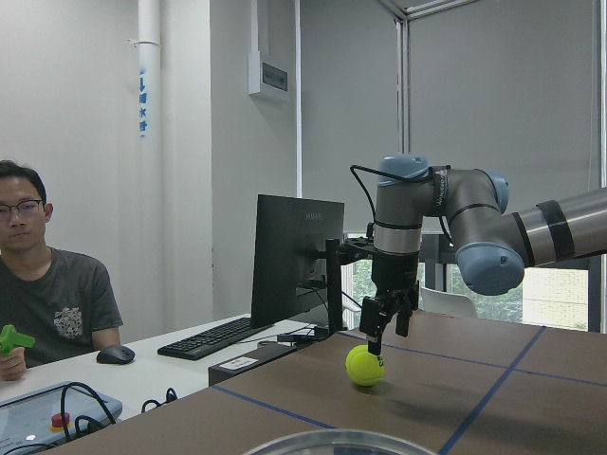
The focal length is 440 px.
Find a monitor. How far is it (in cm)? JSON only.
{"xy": [299, 246], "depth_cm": 119.6}
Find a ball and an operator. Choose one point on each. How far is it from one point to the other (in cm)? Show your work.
Ball: pixel (365, 364), depth ≈ 73.5 cm
Operator: pixel (52, 285), depth ≈ 127.9 cm
Offset in the image plane ≈ 83.6 cm
Depth offset = 127.9 - 73.5 = 54.4 cm
Total distance = sqrt(offset in the image plane^2 + depth offset^2) = sqrt(83.6^2 + 54.4^2) = 99.7 cm
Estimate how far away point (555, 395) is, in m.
0.709
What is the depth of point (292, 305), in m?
1.178
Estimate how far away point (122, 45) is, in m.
2.533
